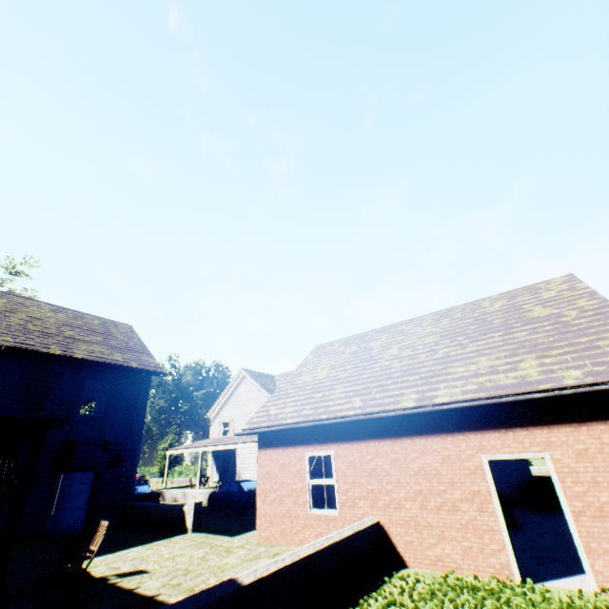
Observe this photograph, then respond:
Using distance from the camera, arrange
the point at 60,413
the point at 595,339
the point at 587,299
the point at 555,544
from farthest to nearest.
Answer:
the point at 60,413 > the point at 587,299 > the point at 555,544 > the point at 595,339

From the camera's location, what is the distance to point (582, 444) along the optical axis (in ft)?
19.6

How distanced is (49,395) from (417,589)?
49.3ft

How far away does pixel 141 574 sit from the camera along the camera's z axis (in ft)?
24.0

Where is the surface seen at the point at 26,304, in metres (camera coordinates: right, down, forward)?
(-15.28, -0.03, 16.72)

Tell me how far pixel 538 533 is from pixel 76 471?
17.1 metres

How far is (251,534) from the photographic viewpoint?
12188 mm

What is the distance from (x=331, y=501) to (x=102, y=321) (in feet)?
57.7

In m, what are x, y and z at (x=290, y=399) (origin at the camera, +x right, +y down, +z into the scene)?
(-0.53, 3.62, 11.66)

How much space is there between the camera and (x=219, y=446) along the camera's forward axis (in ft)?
84.1

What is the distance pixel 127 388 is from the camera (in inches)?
617

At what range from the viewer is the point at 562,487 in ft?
19.5

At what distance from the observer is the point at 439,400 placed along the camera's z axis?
7.59 m

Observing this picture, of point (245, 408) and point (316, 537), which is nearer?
point (316, 537)

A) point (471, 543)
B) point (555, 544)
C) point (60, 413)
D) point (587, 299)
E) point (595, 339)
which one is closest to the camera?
point (471, 543)

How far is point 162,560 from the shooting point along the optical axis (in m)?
8.21

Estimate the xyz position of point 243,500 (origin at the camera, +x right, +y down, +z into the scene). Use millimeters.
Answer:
(-3442, 11021, 17078)

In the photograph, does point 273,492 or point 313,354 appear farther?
point 313,354

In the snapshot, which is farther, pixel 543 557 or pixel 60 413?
pixel 60 413

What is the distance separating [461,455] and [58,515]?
15.1 metres

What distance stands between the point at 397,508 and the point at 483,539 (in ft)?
6.11

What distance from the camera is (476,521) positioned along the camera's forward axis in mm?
6559

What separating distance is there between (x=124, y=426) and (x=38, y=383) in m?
4.17
